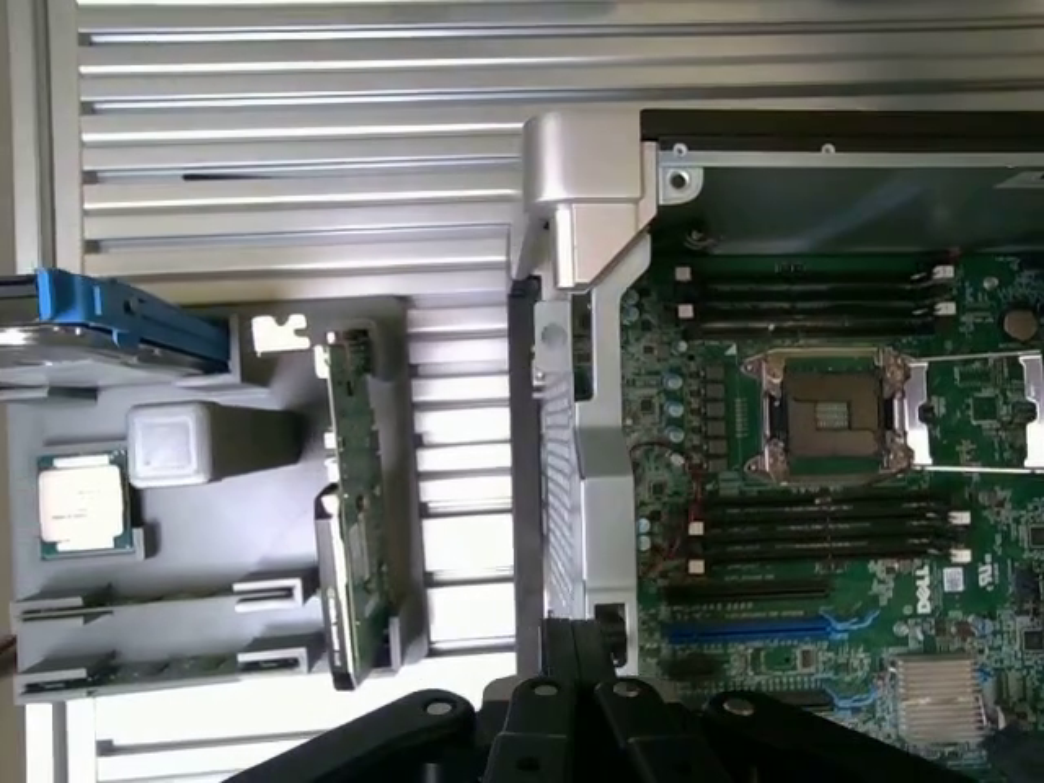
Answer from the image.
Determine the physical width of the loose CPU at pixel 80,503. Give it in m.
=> 0.047 m
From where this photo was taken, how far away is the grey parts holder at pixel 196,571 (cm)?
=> 34.9 cm
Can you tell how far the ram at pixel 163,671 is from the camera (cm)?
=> 34.3 cm
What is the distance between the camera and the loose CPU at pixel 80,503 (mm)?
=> 334 mm
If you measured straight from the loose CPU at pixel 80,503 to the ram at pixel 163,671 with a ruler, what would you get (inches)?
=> 4.0 in
